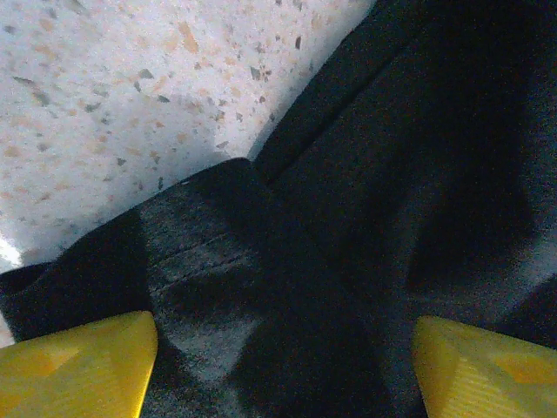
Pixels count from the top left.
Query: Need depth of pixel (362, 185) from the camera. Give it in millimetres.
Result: 112mm
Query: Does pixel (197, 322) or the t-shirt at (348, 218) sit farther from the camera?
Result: The t-shirt at (348, 218)
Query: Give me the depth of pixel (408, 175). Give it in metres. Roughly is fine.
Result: 0.12m
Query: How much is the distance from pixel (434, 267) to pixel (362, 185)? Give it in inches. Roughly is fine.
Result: 2in
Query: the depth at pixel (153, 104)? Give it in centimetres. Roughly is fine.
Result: 9cm
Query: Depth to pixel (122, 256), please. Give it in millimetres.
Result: 89mm
